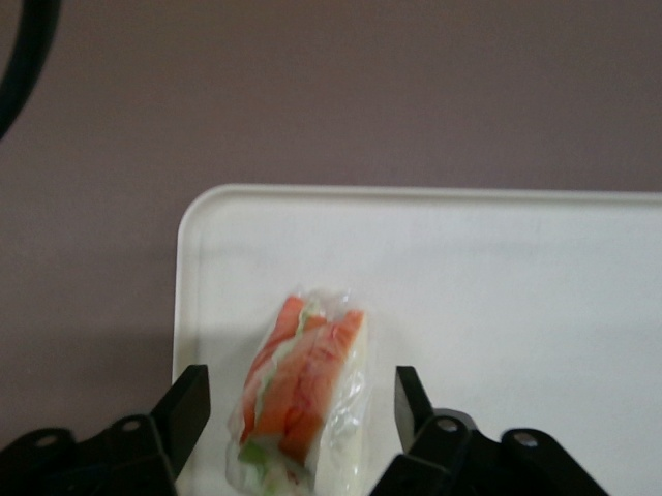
From the lens, the spot at column 103, row 215 is about 260 millimetres away.
The range from the camera to the spot at column 352, row 329 is 229 millimetres.
The spot at column 545, row 415 sits 254 millimetres from the camera.
The photo places the wrapped sandwich at pixel column 302, row 398 at a depth of 168 millimetres.
